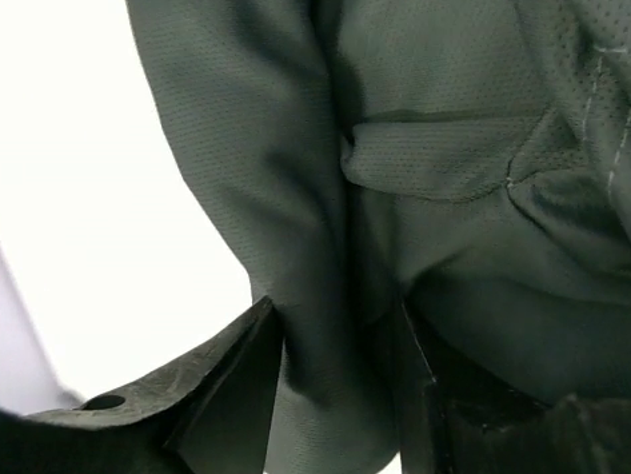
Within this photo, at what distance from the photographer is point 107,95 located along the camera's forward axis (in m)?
0.235

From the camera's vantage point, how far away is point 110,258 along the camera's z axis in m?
0.307

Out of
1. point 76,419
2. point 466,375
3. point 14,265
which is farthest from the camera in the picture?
point 14,265

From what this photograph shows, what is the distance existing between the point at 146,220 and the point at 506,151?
0.632 feet

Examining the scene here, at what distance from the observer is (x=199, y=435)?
0.075 metres

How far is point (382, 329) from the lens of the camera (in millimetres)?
142

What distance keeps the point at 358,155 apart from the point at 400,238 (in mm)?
23

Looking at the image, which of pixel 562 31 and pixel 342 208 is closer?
pixel 562 31

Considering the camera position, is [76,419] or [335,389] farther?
[335,389]

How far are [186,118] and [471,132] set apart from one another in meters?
0.063

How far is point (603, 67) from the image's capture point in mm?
76

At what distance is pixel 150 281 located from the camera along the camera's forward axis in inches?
10.97

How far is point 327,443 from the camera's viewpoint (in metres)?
0.137

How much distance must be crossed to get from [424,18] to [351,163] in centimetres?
3.7

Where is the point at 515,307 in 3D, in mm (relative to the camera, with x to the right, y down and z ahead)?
(46, 16, 116)

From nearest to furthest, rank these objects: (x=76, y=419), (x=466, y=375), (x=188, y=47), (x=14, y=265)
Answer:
(x=76, y=419) < (x=466, y=375) < (x=188, y=47) < (x=14, y=265)

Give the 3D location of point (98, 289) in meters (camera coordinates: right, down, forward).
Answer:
(-0.138, 0.033, 0.343)

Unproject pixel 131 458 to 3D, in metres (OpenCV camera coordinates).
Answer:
(-0.019, 0.023, 0.054)

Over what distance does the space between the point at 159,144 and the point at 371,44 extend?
125 mm

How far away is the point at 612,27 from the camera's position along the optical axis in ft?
0.232

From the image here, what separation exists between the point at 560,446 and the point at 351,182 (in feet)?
0.345

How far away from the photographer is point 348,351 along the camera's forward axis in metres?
0.135

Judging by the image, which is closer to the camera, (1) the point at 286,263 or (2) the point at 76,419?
(2) the point at 76,419
